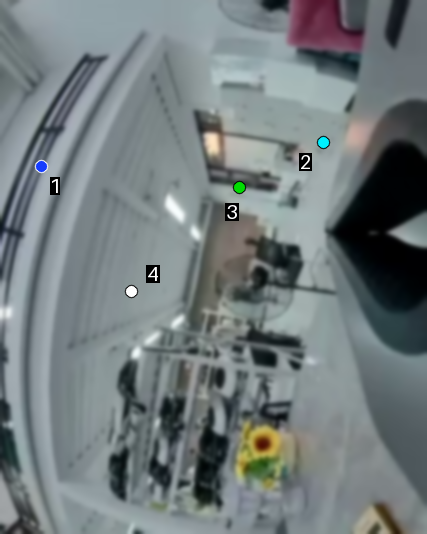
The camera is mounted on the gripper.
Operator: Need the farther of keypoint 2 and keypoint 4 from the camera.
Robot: keypoint 4
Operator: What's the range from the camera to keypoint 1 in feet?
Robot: 6.2
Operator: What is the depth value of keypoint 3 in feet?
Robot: 14.7
